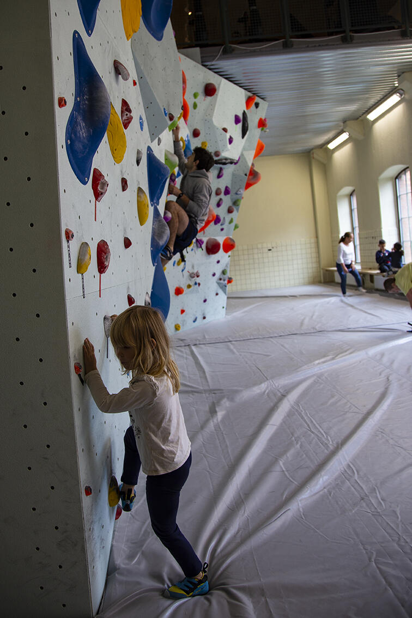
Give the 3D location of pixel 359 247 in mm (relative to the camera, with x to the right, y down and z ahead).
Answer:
(3562, -1423, 11297)

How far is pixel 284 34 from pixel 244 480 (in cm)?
595

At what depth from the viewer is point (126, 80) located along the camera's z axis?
2.38 meters

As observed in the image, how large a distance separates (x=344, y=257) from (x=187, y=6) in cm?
508

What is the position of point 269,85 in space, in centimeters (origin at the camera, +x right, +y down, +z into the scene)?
(96, -337, 735)

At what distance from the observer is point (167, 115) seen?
3562 millimetres

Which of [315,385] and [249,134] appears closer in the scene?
[315,385]

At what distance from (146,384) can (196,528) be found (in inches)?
31.3

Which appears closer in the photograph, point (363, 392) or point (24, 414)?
point (24, 414)

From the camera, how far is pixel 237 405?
11.6 feet

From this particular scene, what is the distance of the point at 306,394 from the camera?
366 centimetres

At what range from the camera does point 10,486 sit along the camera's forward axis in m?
1.36

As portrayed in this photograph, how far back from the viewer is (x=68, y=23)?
56.1 inches

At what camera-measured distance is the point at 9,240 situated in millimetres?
1297

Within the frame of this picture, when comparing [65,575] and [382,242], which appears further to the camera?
[382,242]

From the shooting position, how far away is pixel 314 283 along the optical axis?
13203 millimetres

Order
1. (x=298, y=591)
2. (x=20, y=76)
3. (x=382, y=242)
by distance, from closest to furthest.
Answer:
(x=20, y=76), (x=298, y=591), (x=382, y=242)

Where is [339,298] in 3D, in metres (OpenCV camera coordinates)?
(2.49, -0.19, 9.11)

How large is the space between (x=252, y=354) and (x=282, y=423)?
2.05 meters

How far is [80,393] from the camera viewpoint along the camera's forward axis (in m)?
1.45

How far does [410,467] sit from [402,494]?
0.92ft

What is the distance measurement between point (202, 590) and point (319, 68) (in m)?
7.00

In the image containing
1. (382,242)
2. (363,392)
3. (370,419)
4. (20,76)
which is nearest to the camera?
(20,76)
